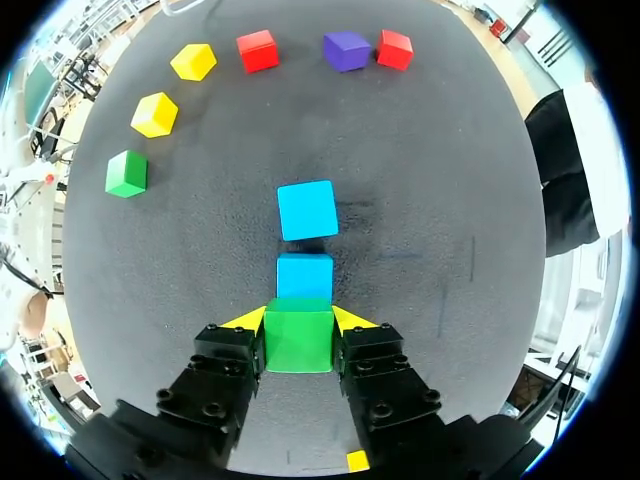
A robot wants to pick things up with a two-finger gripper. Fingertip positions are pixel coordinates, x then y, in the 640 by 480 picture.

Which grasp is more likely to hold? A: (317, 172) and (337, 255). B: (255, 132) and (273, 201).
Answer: A

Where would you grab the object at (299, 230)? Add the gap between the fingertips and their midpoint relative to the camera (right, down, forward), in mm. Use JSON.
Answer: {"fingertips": [[267, 221], [348, 210]], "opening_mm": 52, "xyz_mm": [0, -11, 133]}

